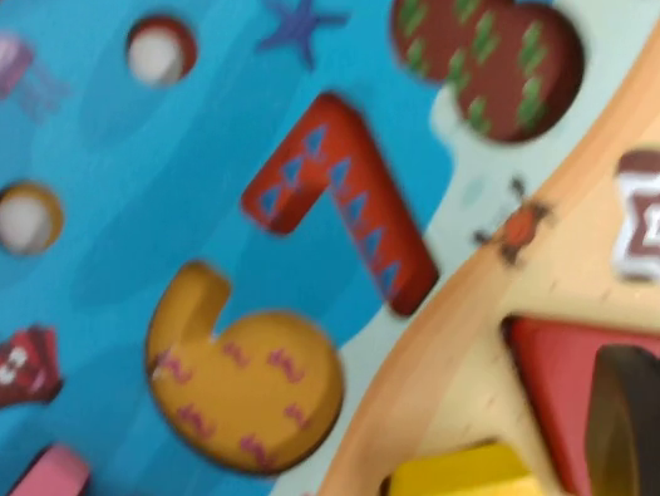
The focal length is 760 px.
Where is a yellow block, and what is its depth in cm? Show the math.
Pixel: (488, 472)
Edge pixels: (395, 472), (528, 472)
Apparent size = 528 - 395 = 133 px
Actual size ≈ 2.5 cm
Distance = focal length × actual size / apparent size = 760 × 2.5 / 133 = 14.3 cm
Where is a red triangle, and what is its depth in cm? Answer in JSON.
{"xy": [552, 350], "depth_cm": 14.8}
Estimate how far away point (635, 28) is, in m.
0.16
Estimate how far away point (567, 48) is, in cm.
15.9
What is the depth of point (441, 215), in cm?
15.2
